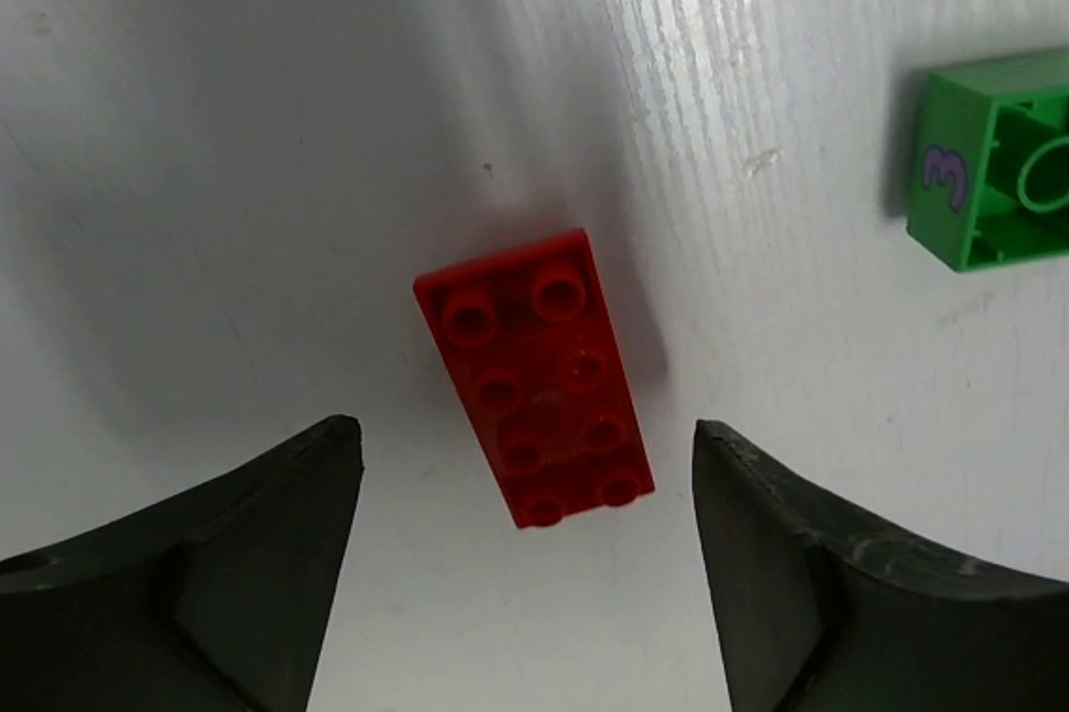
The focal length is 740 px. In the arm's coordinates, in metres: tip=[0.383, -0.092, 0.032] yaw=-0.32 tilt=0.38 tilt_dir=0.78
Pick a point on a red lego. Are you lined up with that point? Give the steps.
Red lego: at (518, 317)
Going straight down, the gripper lands at: (522, 436)
Gap right in the image ≈ 0.000 m
Gap up in the image ≈ 0.029 m
Image right, in the arm's axes = (cos(yaw), sin(yaw)) = (cos(-0.32), sin(-0.32)) = (0.949, -0.315)
Image up, in the arm's axes = (-sin(yaw), cos(yaw)) = (0.315, 0.949)
Move = gap right · image right + gap up · image up = 0.000 · (0.949, -0.315) + 0.029 · (0.315, 0.949) = (0.009, 0.028) m
Goal = tip + move = (0.383, -0.092) + (0.009, 0.028) = (0.392, -0.064) m
Distance to move = √(0.009² + 0.028²) = 0.029 m
Lined up (within 0.02 m)? 0.029 ≥ 0.02, so no
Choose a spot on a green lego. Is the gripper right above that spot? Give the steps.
Green lego: at (1036, 145)
Going straight down, the gripper lands at: (522, 436)
Gap right in the image ≈ 0.087 m
Gap up in the image ≈ 0.057 m
Image right, in the arm's axes = (cos(yaw), sin(yaw)) = (cos(-0.32), sin(-0.32)) = (0.949, -0.315)
Image up, in the arm's axes = (-sin(yaw), cos(yaw)) = (0.315, 0.949)
Move = gap right · image right + gap up · image up = 0.087 · (0.949, -0.315) + 0.057 · (0.315, 0.949) = (0.101, 0.027) m
Goal = tip + move = (0.383, -0.092) + (0.101, 0.027) = (0.484, -0.065) m
Distance to move = √(0.101² + 0.027²) = 0.105 m
Lined up (within 0.02 m)? 0.105 ≥ 0.02, so no
